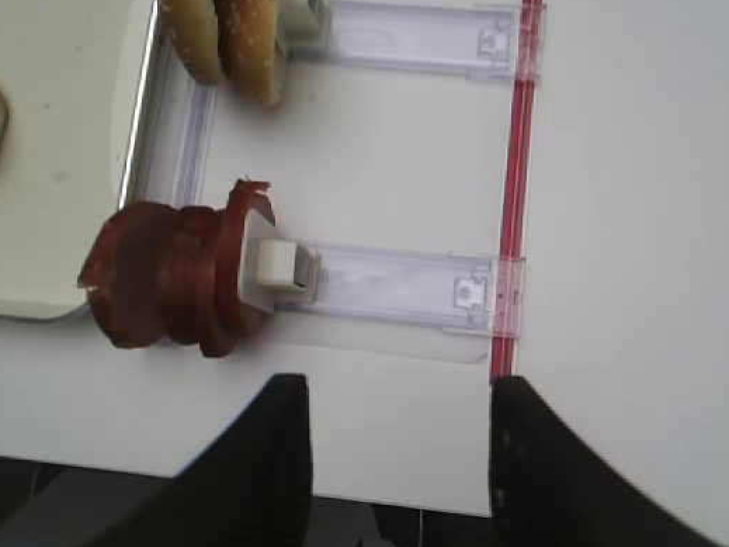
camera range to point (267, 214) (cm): 31.2
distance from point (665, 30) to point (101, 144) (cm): 29.1
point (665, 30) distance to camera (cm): 33.3
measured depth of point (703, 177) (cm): 32.1
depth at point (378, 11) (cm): 35.1
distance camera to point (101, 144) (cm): 35.7
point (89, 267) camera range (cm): 28.1
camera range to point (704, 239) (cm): 31.7
